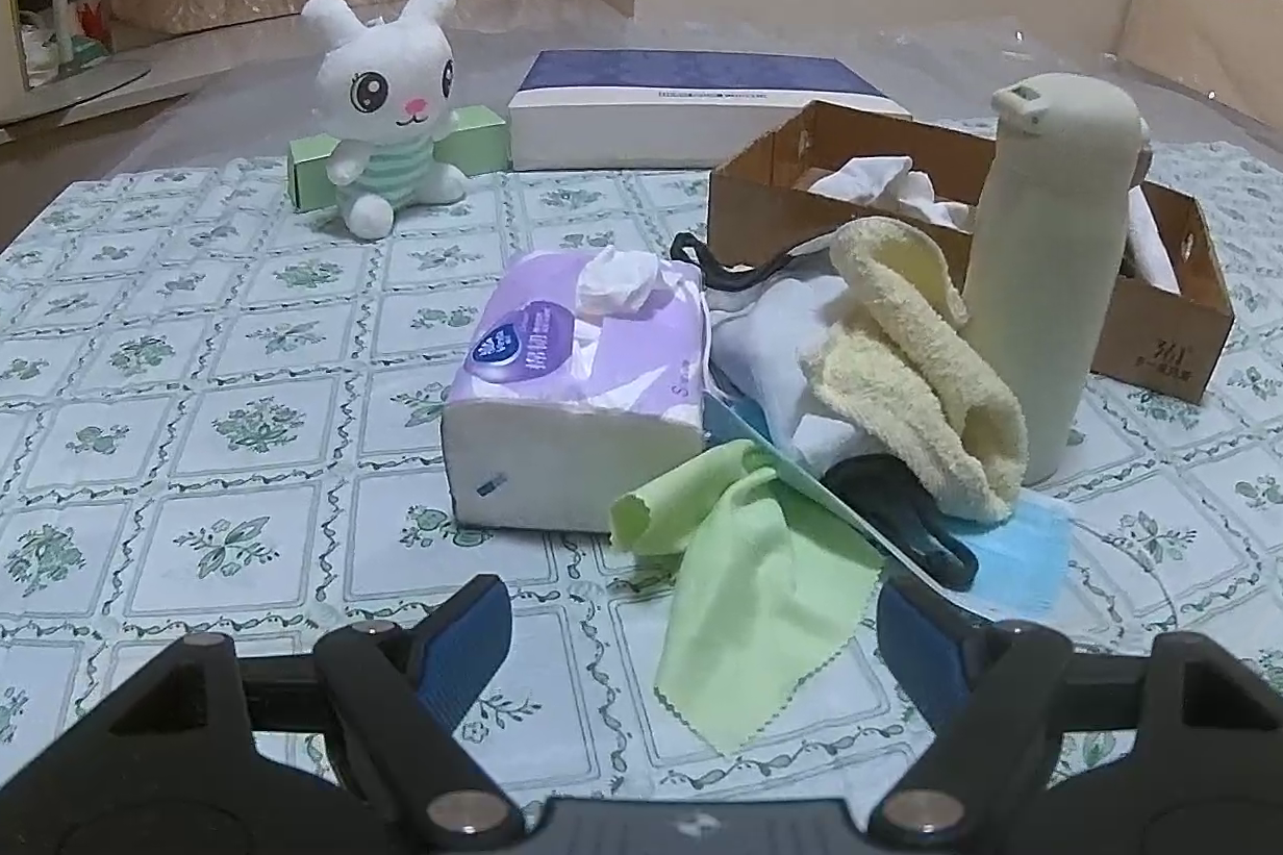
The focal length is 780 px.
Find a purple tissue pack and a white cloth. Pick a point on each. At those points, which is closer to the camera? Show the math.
Purple tissue pack: pixel (578, 393), depth ≈ 27.3 cm
White cloth: pixel (771, 356), depth ≈ 34.0 cm
Comparison: 27.3 < 34.0
Closer: purple tissue pack
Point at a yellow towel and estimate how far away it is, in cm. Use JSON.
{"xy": [911, 377], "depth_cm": 30.5}
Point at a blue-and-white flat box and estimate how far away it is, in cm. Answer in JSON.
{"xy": [698, 106], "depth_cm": 62.5}
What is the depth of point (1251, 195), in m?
0.78
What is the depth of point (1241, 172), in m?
0.88
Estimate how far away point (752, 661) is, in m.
0.26
